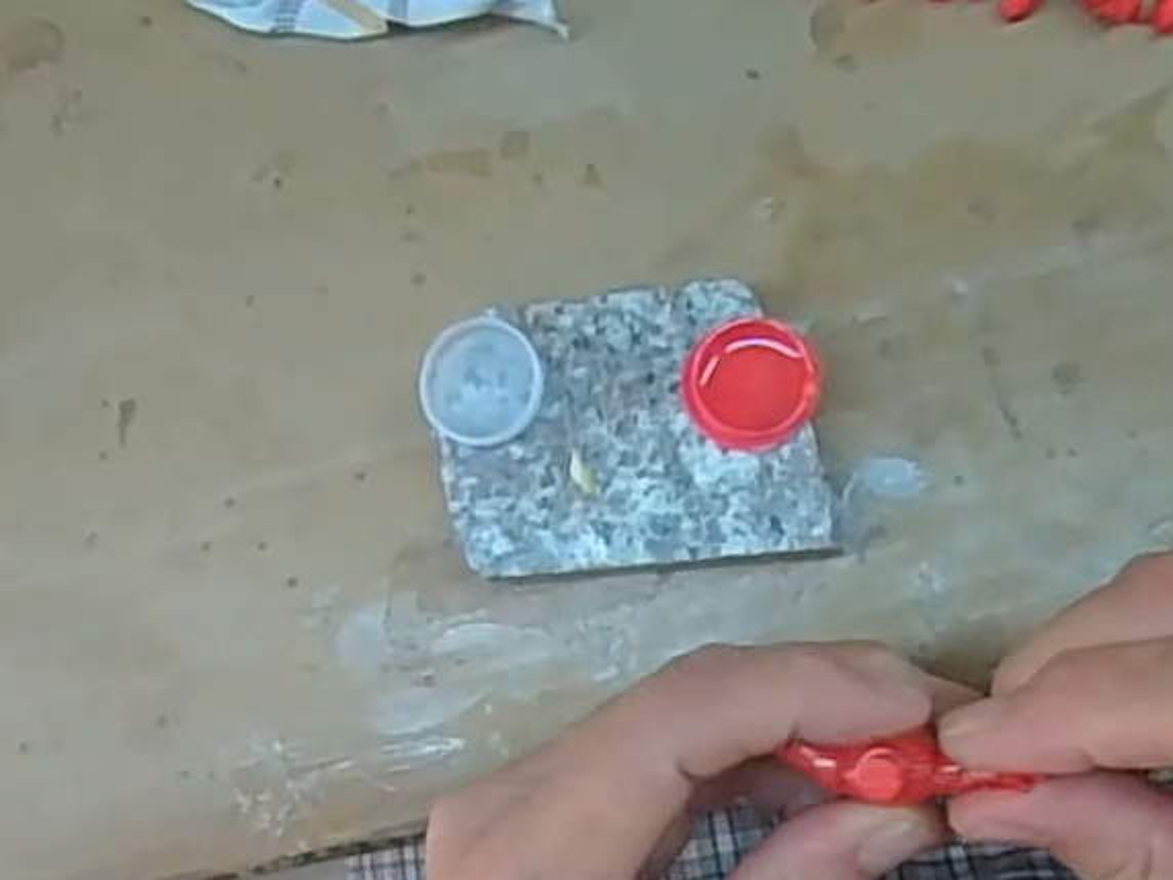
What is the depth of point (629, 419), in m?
0.268
